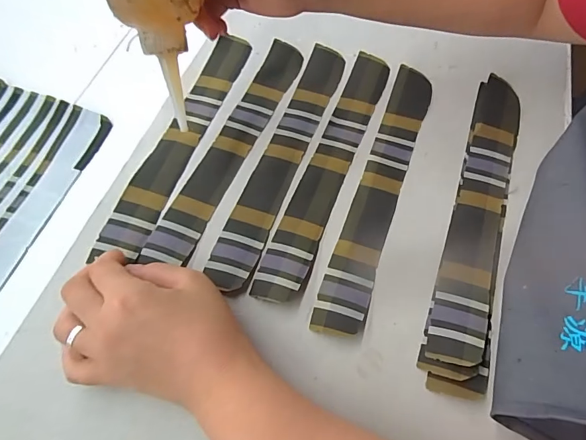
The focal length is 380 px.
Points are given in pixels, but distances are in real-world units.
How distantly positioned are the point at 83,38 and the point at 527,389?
0.495m

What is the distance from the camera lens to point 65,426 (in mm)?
266

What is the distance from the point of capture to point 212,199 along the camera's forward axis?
12.94 inches

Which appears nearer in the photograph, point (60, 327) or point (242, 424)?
point (242, 424)

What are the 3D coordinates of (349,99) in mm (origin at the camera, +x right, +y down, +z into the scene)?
(55, -115, 362)

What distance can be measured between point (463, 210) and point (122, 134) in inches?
12.10

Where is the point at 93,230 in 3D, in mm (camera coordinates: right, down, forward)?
(-156, 8, 323)

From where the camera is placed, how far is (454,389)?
0.238 m

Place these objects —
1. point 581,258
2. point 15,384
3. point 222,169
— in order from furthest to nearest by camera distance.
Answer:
point 222,169 > point 15,384 > point 581,258

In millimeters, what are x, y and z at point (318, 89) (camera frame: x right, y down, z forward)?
(26, -128, 374)

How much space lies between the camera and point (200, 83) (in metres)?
0.388

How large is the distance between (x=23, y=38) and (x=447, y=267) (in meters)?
0.461

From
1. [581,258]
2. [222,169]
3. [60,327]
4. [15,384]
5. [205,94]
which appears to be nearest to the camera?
[581,258]

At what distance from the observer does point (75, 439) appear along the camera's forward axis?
0.261 metres

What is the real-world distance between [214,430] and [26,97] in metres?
0.346

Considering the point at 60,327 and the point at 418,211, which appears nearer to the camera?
the point at 60,327

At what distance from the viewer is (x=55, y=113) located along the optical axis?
37.3 cm

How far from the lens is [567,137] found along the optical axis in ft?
0.833

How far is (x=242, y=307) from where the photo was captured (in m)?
0.287

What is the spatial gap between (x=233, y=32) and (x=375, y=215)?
25.2cm

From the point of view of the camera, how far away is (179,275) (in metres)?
0.265

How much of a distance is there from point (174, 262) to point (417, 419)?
0.665 feet

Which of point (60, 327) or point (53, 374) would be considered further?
point (53, 374)
